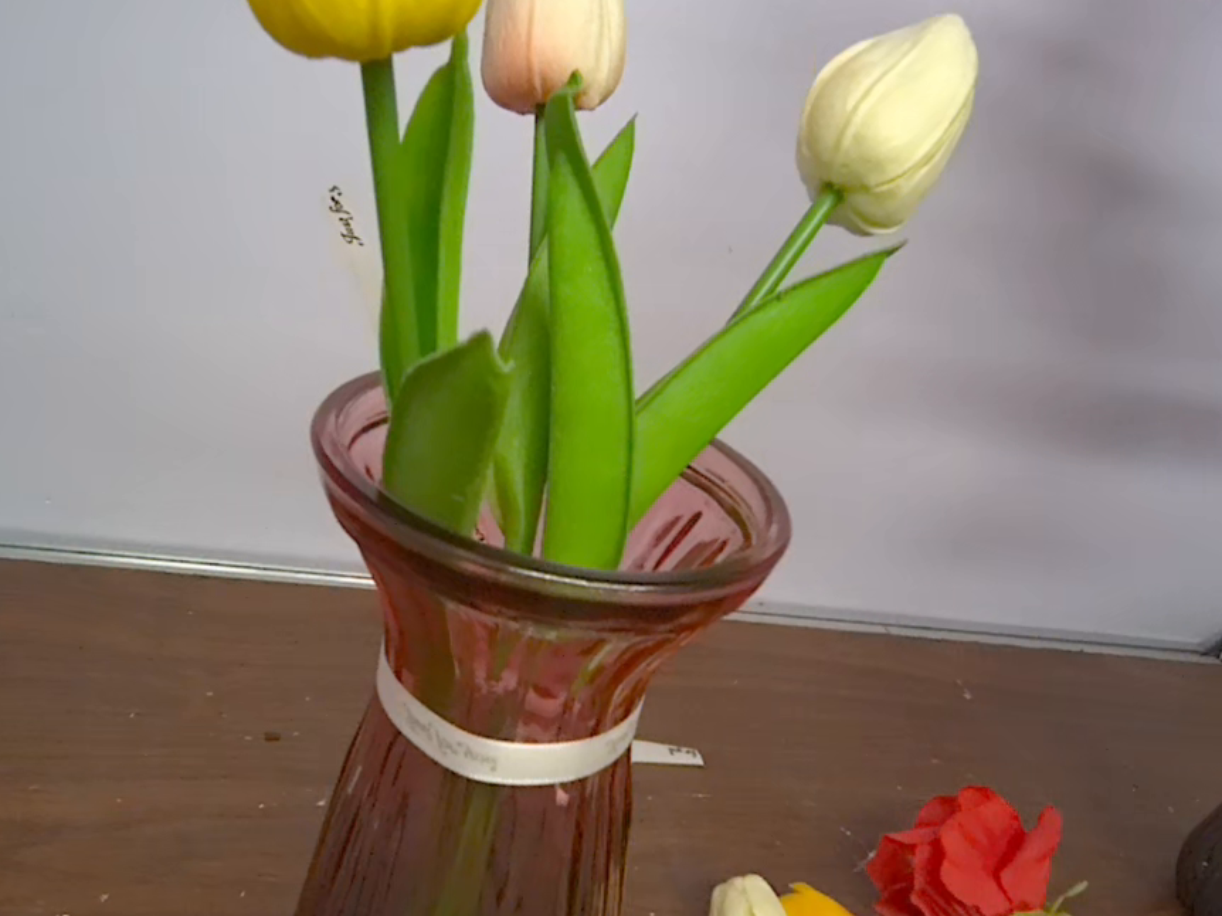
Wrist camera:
required jaw opening for the cream tulip at 889,98 - 3.4 cm
